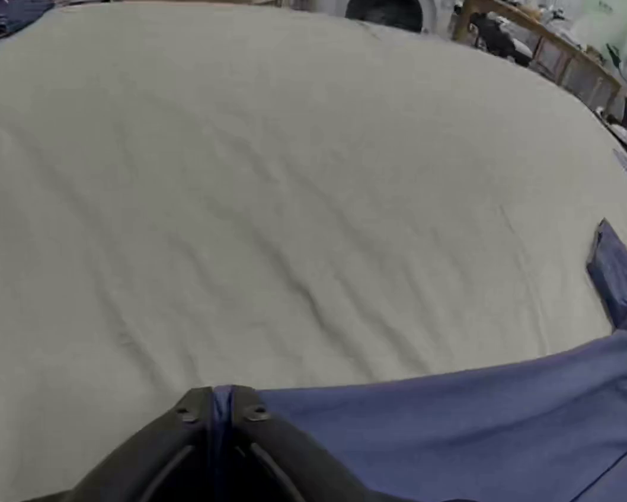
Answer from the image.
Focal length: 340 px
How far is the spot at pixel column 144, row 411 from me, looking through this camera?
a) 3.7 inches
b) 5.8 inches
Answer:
b)
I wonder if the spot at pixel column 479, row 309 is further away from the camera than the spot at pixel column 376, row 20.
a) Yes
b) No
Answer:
b)
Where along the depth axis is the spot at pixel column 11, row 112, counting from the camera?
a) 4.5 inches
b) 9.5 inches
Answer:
b)
